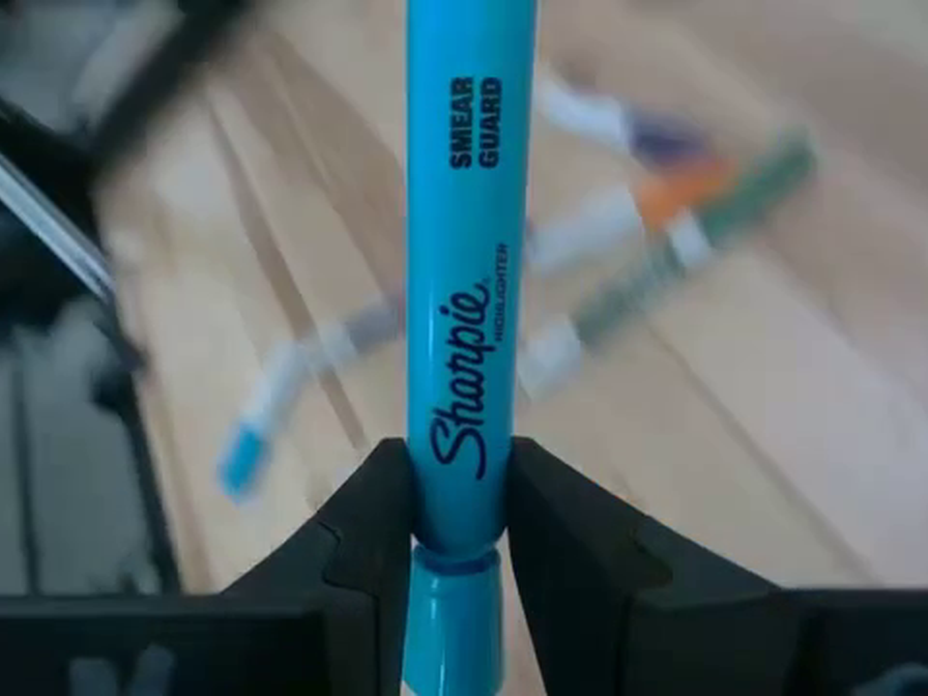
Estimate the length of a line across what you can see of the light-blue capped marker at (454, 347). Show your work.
True size ≈ 1.6 cm
Edge pixels: (406, 347), (515, 348)
Apparent size = √((515 − 406)² + (348 − 347)²) = 109 px
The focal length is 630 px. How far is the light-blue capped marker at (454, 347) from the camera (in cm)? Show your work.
Distance = focal length × true size / apparent size = 630 × 1.6 / 109 = 9.2 cm
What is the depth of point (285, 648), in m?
0.036
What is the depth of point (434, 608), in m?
0.100
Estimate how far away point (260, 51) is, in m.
0.469
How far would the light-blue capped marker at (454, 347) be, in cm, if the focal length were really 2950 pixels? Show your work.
Distance = focal length × true size / apparent size = 2950 × 1.6 / 109 = 43.3 cm
